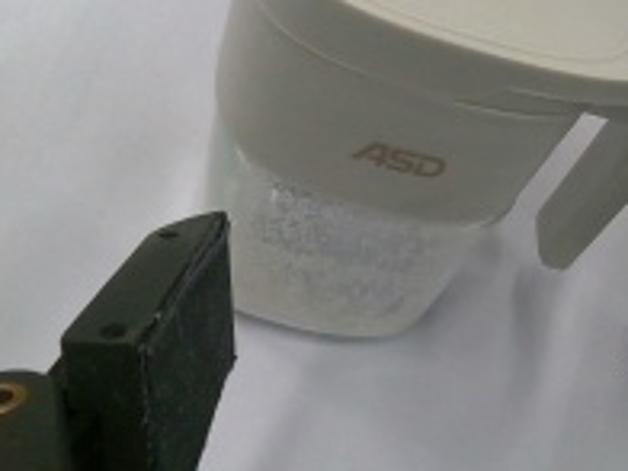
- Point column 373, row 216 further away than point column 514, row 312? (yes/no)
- No
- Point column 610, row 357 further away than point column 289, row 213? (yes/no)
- Yes
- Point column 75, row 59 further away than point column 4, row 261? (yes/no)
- Yes
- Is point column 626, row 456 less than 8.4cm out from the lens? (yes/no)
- No
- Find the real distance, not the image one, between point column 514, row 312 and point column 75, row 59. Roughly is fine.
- 17cm
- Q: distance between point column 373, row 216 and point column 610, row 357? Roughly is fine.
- 11cm
